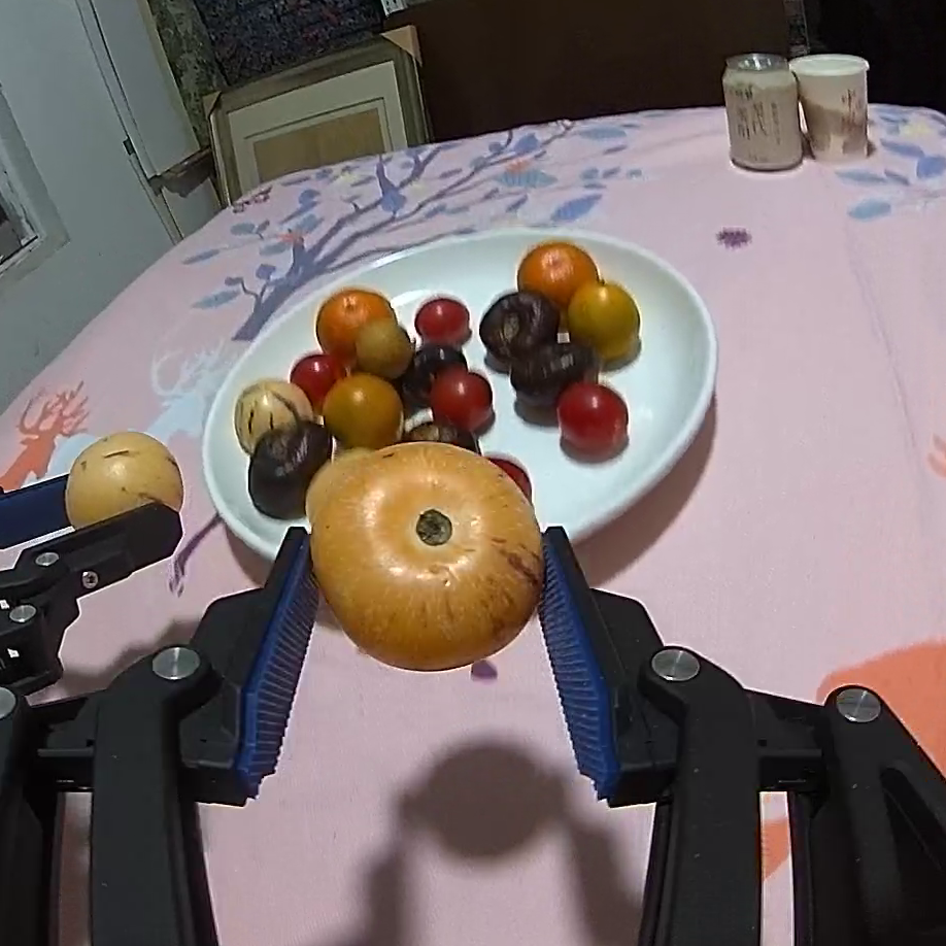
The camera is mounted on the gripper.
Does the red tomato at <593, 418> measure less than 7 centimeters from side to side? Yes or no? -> yes
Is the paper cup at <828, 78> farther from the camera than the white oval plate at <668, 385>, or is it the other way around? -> the paper cup
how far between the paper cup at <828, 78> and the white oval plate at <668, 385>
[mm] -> 342 millimeters
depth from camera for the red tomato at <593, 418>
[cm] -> 25.6 centimeters
